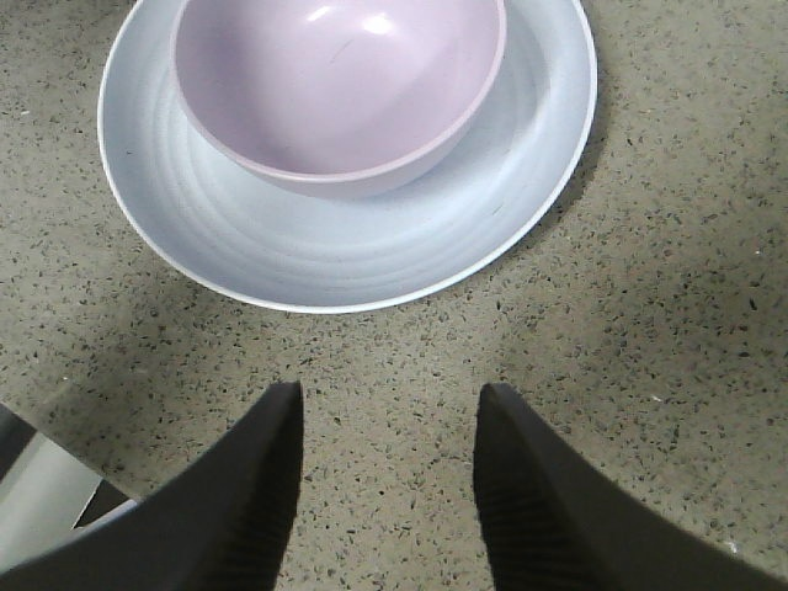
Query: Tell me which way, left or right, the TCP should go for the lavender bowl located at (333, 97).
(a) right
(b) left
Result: b
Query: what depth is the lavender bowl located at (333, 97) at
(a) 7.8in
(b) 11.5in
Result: b
